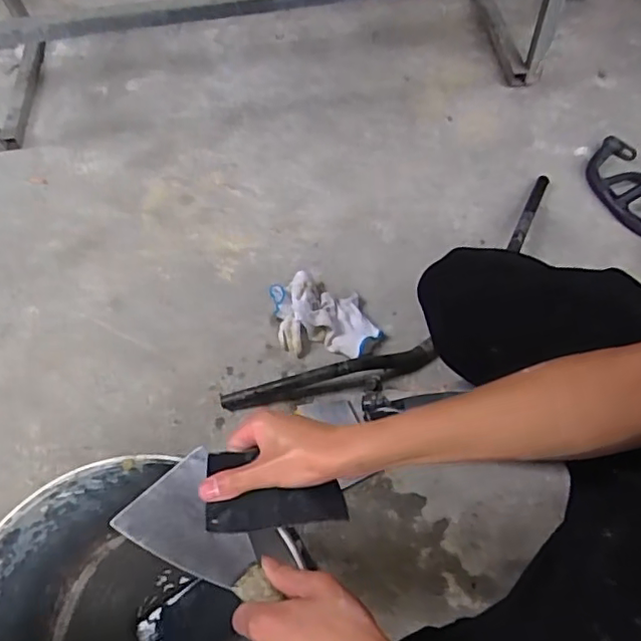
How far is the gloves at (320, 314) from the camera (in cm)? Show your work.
Endpoints: (277, 335), (385, 335)
Actual size ~ 17.9 cm
Size in the image = 385 - 277 = 108 px
Focal length ~ 570 px
Distance = focal length * actual size / size in the image = 570 * 17.9 / 108 = 94.5 cm
